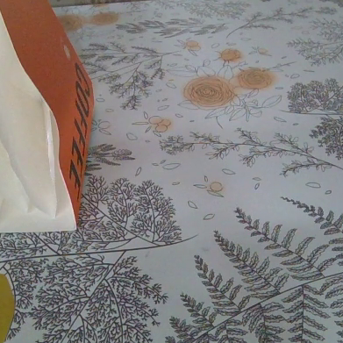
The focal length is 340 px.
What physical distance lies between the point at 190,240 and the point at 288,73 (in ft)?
0.57

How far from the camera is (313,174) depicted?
21.2cm

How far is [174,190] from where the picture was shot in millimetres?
207

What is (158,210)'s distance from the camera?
199 millimetres

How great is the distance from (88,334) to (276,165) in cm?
14.3

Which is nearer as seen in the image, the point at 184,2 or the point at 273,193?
the point at 273,193

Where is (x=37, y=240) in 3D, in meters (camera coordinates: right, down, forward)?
(-0.073, 0.037, 0.190)

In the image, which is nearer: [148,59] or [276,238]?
[276,238]

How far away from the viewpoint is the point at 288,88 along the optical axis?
0.875 feet

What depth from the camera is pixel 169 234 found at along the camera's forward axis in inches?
7.43

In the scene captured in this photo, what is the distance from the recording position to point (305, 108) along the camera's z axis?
0.822ft

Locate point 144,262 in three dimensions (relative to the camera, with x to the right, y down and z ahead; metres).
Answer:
(-0.014, 0.047, 0.179)

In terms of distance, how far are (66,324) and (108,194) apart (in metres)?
0.07

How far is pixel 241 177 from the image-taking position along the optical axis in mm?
212

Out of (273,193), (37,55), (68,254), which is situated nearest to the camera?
(37,55)

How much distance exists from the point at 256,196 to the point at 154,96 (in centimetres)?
11.6

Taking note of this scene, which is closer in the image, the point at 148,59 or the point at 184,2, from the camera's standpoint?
the point at 148,59

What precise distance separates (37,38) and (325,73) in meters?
0.23

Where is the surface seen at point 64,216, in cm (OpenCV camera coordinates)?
(-5.6, 2.3, 18.2)

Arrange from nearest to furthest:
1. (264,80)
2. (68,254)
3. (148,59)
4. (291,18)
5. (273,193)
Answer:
(68,254), (273,193), (264,80), (148,59), (291,18)

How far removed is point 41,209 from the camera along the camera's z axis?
179mm

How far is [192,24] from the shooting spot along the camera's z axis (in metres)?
0.34

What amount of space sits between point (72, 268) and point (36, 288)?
1.9 cm
